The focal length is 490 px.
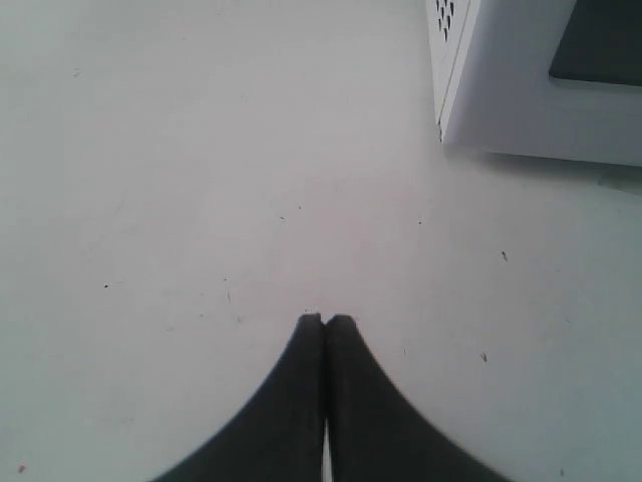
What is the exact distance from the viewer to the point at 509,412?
0.722ft

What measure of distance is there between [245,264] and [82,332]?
0.281 feet

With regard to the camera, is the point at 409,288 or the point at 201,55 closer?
the point at 409,288

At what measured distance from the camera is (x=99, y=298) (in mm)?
253

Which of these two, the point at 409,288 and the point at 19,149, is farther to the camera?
the point at 19,149

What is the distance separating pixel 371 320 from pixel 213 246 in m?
0.100

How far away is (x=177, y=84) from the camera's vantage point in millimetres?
419

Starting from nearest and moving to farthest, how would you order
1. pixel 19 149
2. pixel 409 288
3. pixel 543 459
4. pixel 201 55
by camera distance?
pixel 543 459
pixel 409 288
pixel 19 149
pixel 201 55

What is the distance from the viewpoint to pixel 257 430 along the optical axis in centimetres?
7.1

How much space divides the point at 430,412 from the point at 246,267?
12.0 centimetres

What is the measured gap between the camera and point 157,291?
0.259 m

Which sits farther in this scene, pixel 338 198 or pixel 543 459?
pixel 338 198

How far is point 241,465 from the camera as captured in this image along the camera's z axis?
2.43 inches

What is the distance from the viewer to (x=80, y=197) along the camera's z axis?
1.016 feet

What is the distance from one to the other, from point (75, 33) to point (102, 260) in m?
0.314

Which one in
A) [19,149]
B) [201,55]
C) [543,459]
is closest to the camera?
[543,459]

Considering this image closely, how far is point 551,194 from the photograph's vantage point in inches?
13.14

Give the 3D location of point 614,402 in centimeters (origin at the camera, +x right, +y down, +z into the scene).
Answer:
(13.3, 8.3, 22.5)

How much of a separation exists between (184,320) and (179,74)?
0.262m

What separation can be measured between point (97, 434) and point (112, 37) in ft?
1.301

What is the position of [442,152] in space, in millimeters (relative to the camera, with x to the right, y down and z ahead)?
(91, -49, 363)

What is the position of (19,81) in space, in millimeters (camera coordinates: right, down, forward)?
(-246, -112, 409)

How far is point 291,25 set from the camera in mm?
520
